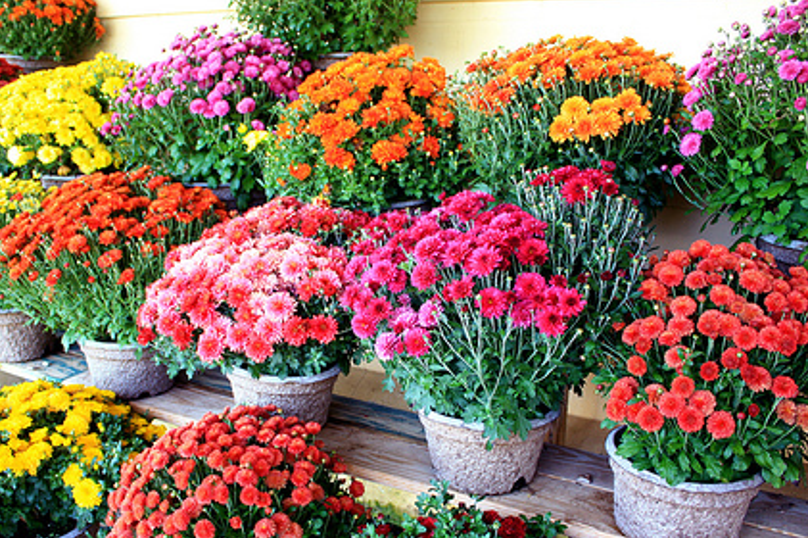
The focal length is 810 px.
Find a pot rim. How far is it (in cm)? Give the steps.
Location: (682, 485)
Edges: (607, 454), (760, 485)
Span in the image = √((760 − 607)² + (485 − 454)²) = 156 px
Physical span ≈ 20.7 cm
Depth = focal length × physical span / span in the image = 810 × 20.7 / 156 = 107.5 cm
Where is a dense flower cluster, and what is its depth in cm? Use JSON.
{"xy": [229, 512], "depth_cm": 122.4}
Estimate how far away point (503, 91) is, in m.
1.428
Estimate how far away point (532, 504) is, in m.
1.272
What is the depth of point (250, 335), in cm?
131.6
